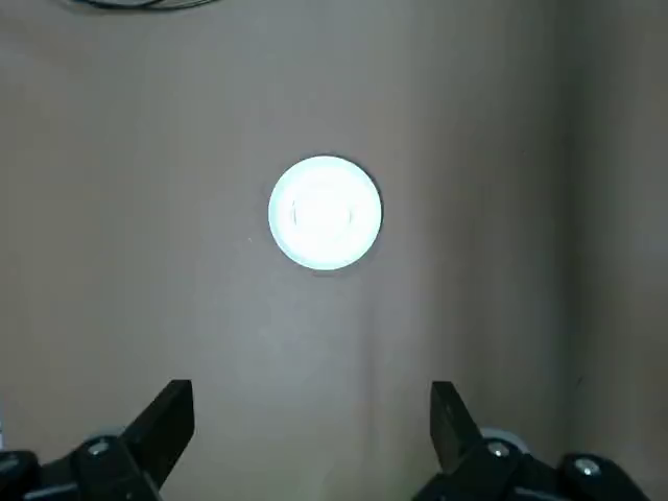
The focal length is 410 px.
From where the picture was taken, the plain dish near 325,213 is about 68.0 cm away.
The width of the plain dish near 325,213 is 18.8 cm.
